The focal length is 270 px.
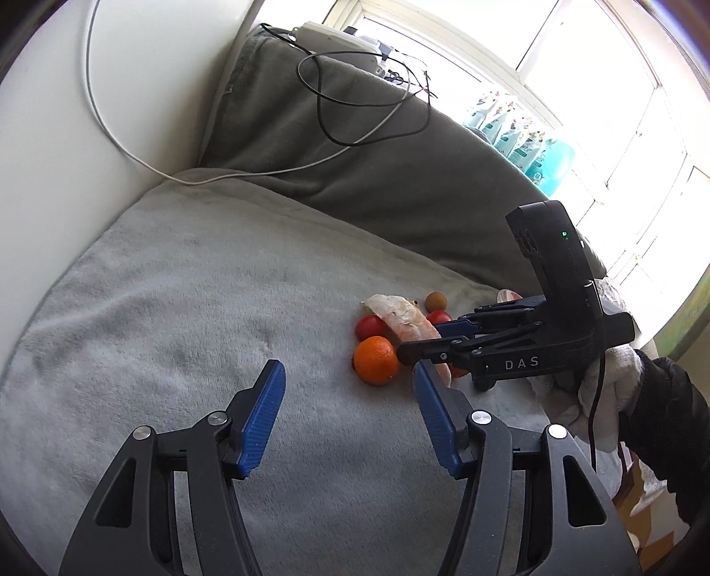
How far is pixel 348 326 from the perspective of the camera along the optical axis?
0.750 feet

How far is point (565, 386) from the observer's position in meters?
0.151

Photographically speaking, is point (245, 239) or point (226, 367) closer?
point (226, 367)

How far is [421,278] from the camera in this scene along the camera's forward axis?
339 millimetres

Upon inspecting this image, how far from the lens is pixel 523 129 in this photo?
58.6 cm

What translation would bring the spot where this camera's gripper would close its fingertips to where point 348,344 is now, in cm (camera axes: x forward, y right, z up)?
(8.4, -0.1, -0.5)

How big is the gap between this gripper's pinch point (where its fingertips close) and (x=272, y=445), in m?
0.066

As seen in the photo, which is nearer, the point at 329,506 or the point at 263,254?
the point at 329,506

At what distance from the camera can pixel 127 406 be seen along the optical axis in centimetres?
10.3

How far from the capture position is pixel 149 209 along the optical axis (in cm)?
20.4

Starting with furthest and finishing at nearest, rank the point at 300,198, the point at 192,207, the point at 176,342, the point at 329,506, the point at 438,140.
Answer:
1. the point at 300,198
2. the point at 438,140
3. the point at 192,207
4. the point at 176,342
5. the point at 329,506

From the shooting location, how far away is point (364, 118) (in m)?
0.288

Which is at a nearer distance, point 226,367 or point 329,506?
point 329,506

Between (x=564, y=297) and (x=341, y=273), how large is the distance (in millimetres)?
201

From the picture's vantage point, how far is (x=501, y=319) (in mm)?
205

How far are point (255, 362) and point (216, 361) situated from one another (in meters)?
0.026

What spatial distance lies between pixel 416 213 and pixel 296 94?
0.771 ft

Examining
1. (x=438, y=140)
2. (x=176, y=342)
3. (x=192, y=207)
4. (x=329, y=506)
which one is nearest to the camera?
(x=329, y=506)

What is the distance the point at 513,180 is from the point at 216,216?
15.88 inches

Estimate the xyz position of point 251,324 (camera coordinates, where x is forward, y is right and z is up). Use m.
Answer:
(0.184, -0.070, -0.021)

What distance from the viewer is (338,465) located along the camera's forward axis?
0.140 metres

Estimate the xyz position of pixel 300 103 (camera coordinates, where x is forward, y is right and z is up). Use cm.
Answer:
(27.1, -6.0, 23.5)

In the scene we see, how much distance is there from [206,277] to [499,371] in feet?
0.704

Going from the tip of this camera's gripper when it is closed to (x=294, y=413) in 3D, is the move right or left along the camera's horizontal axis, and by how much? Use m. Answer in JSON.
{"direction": "left", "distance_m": 0.033}

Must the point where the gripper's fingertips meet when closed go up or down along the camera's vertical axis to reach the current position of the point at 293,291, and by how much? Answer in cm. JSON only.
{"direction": "up", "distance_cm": 3.7}

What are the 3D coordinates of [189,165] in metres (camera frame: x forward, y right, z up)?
(0.293, -0.216, 0.174)

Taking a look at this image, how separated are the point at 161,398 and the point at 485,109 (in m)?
0.878
